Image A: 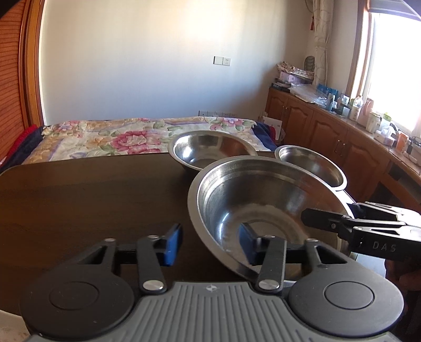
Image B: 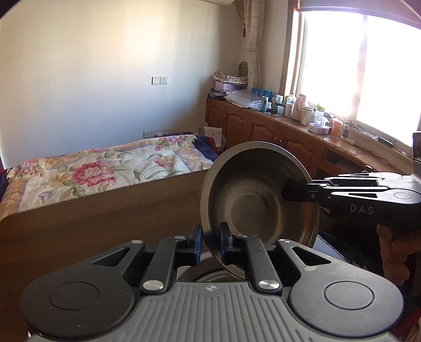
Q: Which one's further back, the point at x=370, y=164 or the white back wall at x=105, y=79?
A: the white back wall at x=105, y=79
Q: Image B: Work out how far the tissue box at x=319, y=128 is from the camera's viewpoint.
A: 45.0 inches
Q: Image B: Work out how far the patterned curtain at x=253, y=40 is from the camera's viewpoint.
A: 61.6 inches
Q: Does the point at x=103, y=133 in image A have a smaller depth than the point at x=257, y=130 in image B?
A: yes
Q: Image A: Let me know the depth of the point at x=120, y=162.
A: 10.9 inches
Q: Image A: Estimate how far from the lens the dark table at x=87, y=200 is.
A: 8.1 inches
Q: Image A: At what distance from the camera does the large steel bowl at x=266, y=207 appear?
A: 8.6 inches
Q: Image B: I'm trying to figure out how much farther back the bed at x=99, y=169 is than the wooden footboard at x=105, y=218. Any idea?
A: 24.7 inches
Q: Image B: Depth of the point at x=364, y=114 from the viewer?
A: 44.3 inches
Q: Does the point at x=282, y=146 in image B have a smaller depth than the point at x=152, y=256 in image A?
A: no
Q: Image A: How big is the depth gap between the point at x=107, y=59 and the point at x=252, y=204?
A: 42.4 inches
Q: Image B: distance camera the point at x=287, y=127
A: 50.2 inches
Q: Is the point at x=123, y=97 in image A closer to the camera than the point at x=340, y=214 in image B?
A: no
